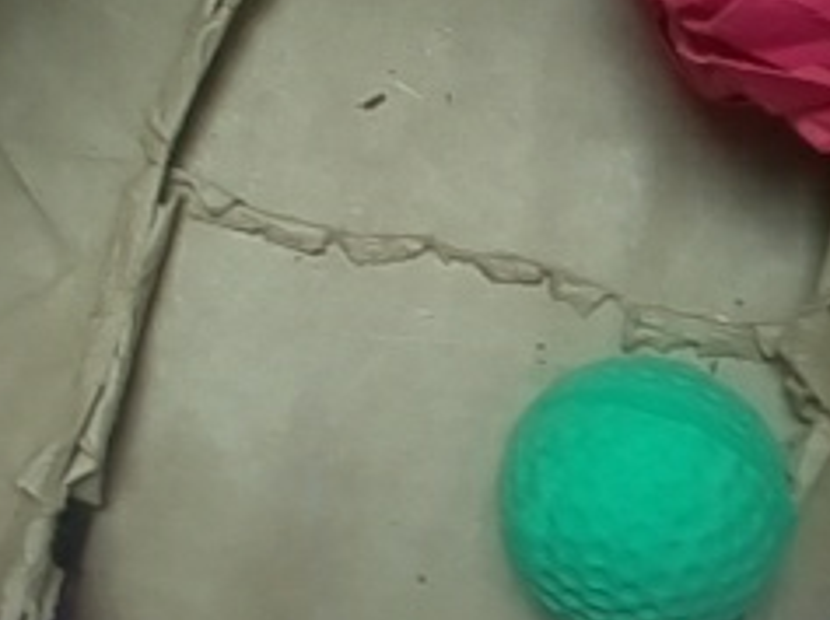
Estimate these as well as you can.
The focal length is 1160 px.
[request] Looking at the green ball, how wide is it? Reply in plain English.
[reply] From the image, the width of the green ball is estimated at 1.5 inches.
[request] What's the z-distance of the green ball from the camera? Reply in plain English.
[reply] Along the camera's viewing axis, the green ball is 5.7 inches out.
